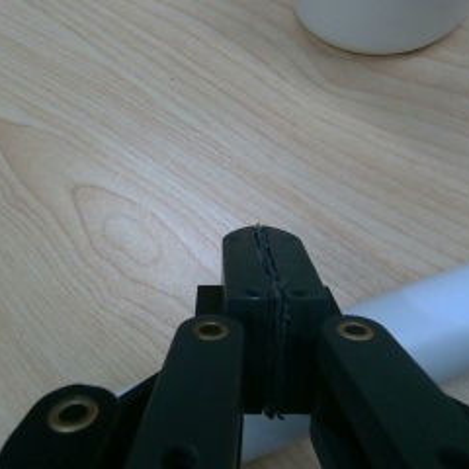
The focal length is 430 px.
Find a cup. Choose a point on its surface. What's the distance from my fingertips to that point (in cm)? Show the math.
Where the fingertips would meet: at (255, 259), depth ≈ 11.2 cm
Cup: at (368, 26), depth ≈ 15.0 cm
Ahead = object depth - fingertip depth = 15.0 - 11.2 = 3.8 cm
Right of the fingertips ≈ 4.3 cm
Down from the fingertips ≈ -8.0 cm
Distance = √(ahead² + right² + down²) = √(3.8² + 4.3² + (-8.0)²) = 9.8 cm
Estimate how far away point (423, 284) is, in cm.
11.2
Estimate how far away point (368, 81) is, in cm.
15.8
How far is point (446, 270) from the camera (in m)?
0.12
